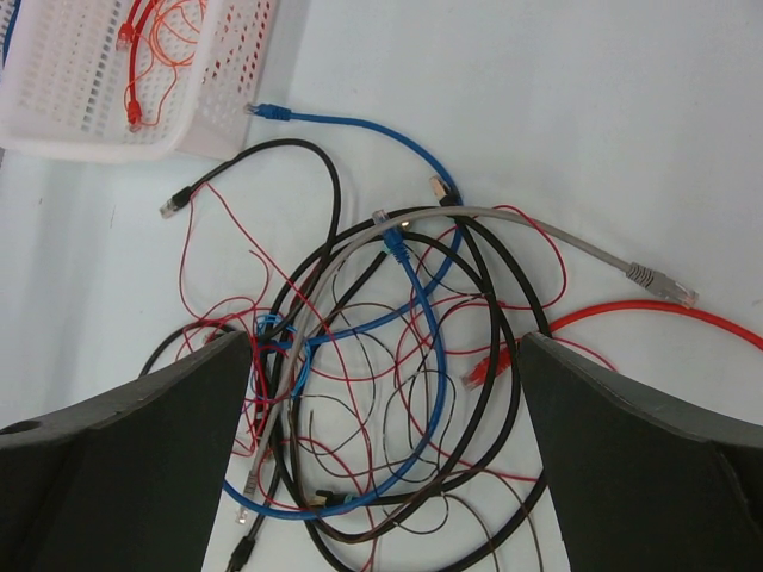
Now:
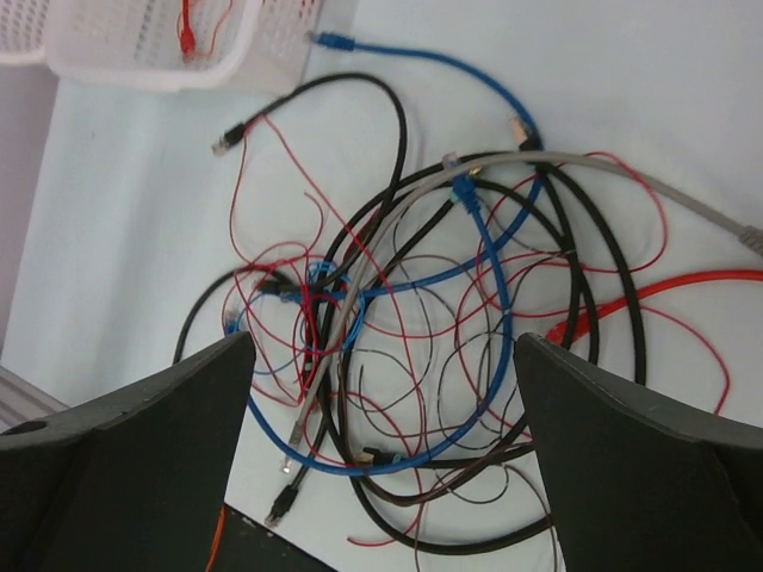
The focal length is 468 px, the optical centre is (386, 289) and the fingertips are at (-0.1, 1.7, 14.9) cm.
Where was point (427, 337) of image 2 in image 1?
[369, 379]
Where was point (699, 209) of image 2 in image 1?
[589, 251]
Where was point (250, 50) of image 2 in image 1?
[193, 123]
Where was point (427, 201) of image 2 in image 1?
[362, 254]
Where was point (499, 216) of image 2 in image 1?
[427, 264]
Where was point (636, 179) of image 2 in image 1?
[535, 227]
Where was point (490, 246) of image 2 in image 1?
[421, 291]
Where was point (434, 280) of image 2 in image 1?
[373, 325]
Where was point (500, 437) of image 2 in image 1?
[437, 468]
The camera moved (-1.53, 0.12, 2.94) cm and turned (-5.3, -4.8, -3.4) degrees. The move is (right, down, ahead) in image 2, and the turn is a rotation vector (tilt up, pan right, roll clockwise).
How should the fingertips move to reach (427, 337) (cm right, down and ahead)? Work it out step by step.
Match in image 1: (369, 379)
Lens distortion: small
With the camera's turn undone = (369, 379) rotated by (5.3, 4.8, 3.4) degrees = (404, 335)
Shift in x = 404 - 427 = -23 px
Pixels from centre = 404 - 386 = 18 px
Depth = (focal length * move right - pixels from centre * move ahead) / shift = (468 * (-1.53) - 18 * 2.94) / (-23) = (-716.04 - 52.92) / (-23) = -768.96 / (-23) = 33.4 cm
Right of the camera = (x - centre x) * depth / focal length = (427 - 386) * 33.4 / 468 = 2.9 cm
Down from the camera = (y - centre y) * depth / focal length = (337 - 289) * 33.4 / 468 = 3.4 cm
From the fingertips = (right, down, depth) - fingertips = (2.9, 3.4, 33.4) - (-0.1, 1.7, 14.9) = (3.0, 1.7, 18.5) cm
Between the fingers? no
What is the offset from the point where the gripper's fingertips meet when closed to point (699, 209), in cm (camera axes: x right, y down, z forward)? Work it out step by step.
Match in image 1: (589, 251)
Lens distortion: small
With the camera's turn undone = (589, 251) rotated by (5.3, 4.8, 3.4) degrees = (643, 218)
Shift in x = 643 - 699 = -56 px
Pixels from centre = 643 - 386 = 257 px
Depth = (focal length * move right - pixels from centre * move ahead) / shift = (468 * (-1.53) - 257 * 2.94) / (-56) = (-716.04 - 755.58) / (-56) = -1471.62 / (-56) = 26.3 cm
Right of the camera ~ 17.9 cm
Down from the camera ~ -4.5 cm
From the fingertips = (right, down, depth) - fingertips = (17.9, -4.5, 26.3) - (-0.1, 1.7, 14.9) = (18.0, -6.2, 11.4) cm
Between the fingers? no
